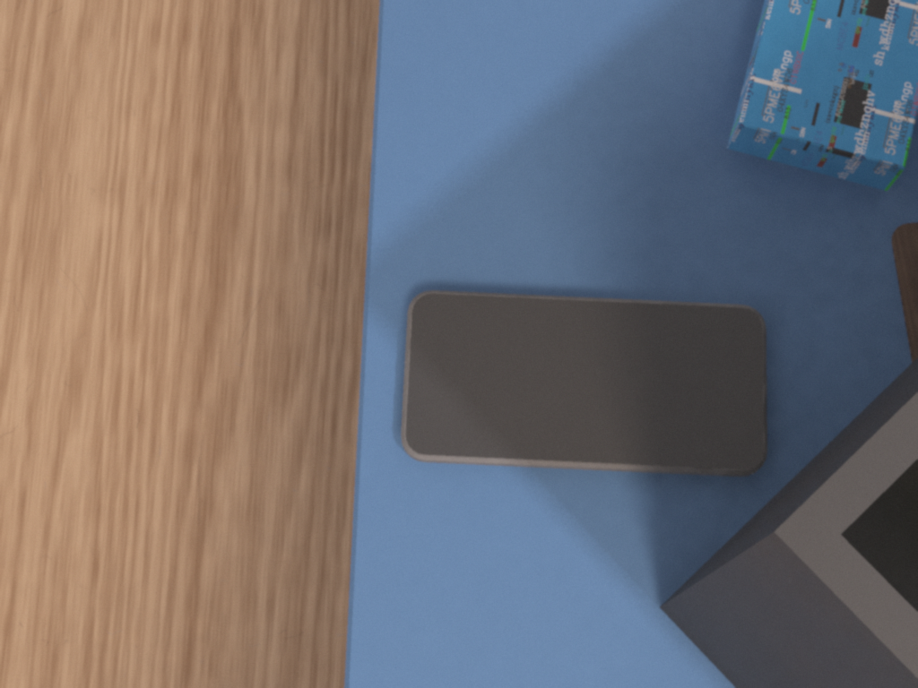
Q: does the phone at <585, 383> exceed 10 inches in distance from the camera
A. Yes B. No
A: A
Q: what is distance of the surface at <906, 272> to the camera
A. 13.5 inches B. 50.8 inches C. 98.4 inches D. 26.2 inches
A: D
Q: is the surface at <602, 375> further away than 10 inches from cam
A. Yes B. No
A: A
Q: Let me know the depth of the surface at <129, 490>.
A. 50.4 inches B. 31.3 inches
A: A
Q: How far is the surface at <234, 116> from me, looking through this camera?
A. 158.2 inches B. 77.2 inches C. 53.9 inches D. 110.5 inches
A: C
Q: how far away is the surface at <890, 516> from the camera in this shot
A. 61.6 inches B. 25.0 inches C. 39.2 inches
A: B
